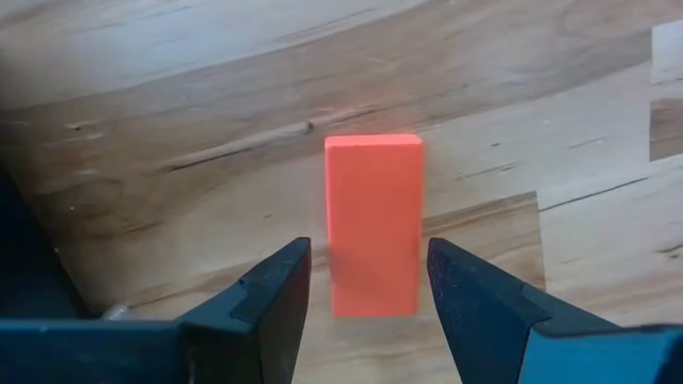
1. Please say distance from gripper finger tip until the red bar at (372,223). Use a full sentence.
The separation between the fingertips and the red bar at (372,223) measures 11 mm.
